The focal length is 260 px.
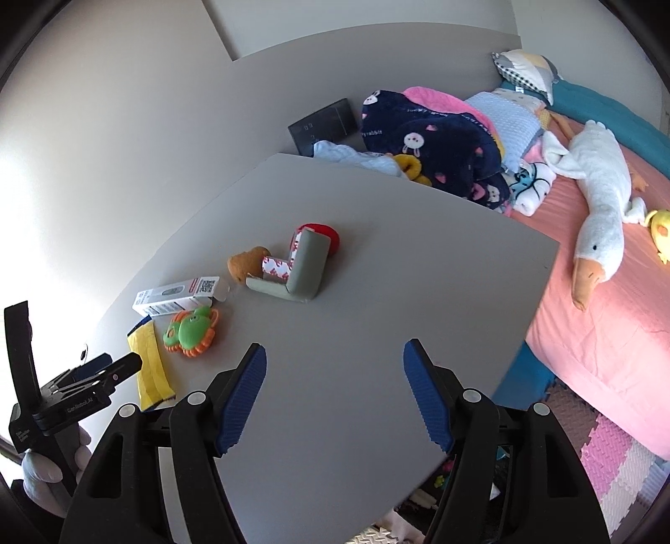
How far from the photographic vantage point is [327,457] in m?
0.140

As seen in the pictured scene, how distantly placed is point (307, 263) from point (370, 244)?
7.3 cm

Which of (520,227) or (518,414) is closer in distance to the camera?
(518,414)

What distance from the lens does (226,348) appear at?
8.52 inches

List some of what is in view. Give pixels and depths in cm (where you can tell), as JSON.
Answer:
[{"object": "pink bed", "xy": [606, 327]}, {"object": "grey corner guard", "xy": [302, 271], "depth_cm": 19.5}]

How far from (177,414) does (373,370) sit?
0.436 ft

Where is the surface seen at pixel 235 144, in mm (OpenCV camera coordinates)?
(-184, -255, 403)

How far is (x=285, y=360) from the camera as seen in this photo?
193 mm

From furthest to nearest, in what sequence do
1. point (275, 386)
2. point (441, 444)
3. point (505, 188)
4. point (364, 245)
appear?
point (505, 188) → point (364, 245) → point (275, 386) → point (441, 444)

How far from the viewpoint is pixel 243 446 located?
0.158 meters

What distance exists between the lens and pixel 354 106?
51.5 centimetres

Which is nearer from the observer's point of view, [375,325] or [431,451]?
[431,451]

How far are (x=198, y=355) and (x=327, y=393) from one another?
0.455 ft

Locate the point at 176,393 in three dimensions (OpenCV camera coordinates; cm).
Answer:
(-15.6, 11.1, 20.2)

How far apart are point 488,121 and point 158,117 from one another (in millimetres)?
608

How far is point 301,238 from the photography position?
192mm

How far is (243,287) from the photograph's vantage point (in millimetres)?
256

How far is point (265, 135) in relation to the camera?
432 millimetres
